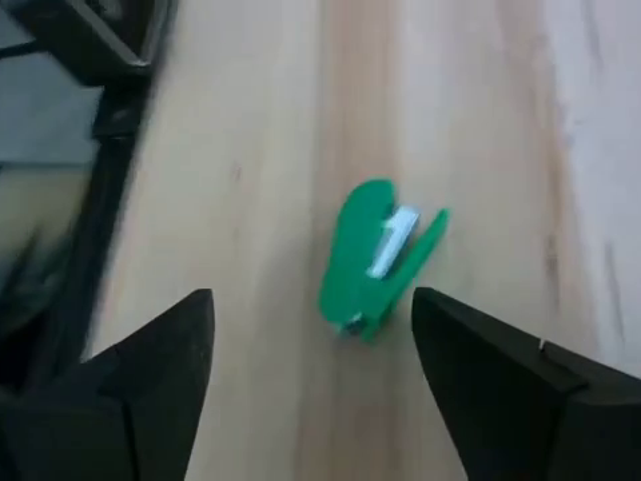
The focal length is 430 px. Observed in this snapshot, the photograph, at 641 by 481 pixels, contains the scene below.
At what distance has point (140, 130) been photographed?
0.161 metres

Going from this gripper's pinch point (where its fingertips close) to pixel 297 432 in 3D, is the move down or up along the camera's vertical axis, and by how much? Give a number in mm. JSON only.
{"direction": "down", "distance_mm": 31}

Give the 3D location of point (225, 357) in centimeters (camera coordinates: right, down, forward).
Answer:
(-2.7, 3.3, 12.2)

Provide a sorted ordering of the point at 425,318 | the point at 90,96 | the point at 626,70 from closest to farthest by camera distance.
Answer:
the point at 425,318
the point at 626,70
the point at 90,96

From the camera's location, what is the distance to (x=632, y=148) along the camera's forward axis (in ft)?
0.396

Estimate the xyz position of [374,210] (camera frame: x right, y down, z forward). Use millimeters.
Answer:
(13, -8, 111)

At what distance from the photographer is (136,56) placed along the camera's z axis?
0.153 meters

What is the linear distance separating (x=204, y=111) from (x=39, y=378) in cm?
10.7

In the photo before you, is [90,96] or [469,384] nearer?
[469,384]

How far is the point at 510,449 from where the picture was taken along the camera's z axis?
2.89 inches

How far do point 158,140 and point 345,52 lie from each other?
0.245 ft

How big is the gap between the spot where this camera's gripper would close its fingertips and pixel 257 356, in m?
0.025

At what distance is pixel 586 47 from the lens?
0.441 feet

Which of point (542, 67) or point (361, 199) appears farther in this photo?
point (542, 67)

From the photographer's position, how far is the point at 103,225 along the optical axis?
147 mm

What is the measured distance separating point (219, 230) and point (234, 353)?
0.129 feet

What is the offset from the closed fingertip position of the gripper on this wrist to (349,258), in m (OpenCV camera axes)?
(0.006, -0.014, -0.002)

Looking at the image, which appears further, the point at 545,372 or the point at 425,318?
the point at 425,318

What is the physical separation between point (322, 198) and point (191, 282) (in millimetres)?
48

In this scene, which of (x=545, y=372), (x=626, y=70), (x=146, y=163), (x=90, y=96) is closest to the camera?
(x=545, y=372)

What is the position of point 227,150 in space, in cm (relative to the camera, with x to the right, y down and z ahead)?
(-3.2, -3.1, 14.9)

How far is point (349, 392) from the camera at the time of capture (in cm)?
11.2

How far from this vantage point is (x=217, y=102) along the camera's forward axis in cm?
15.8

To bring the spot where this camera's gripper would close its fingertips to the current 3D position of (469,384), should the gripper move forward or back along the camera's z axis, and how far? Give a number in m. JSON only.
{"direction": "back", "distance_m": 0.025}

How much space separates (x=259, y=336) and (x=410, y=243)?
49 mm

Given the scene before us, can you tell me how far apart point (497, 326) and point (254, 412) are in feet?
0.216

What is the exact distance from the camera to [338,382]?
0.114 meters
